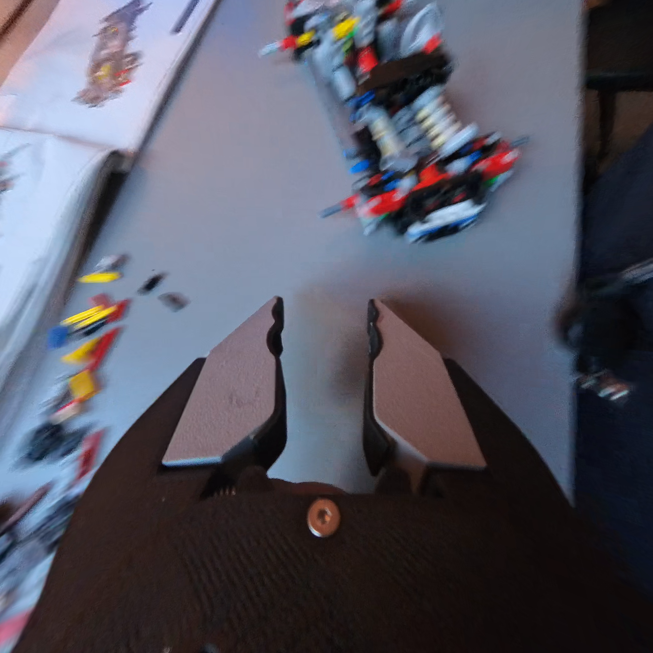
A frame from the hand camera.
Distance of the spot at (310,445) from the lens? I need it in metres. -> 0.153 metres
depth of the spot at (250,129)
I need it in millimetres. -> 225 millimetres
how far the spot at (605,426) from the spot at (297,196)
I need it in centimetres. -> 22.3 centimetres
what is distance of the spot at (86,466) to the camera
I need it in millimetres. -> 164 millimetres
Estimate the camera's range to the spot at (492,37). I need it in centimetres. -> 21.6 centimetres
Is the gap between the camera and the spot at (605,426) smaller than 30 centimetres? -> yes
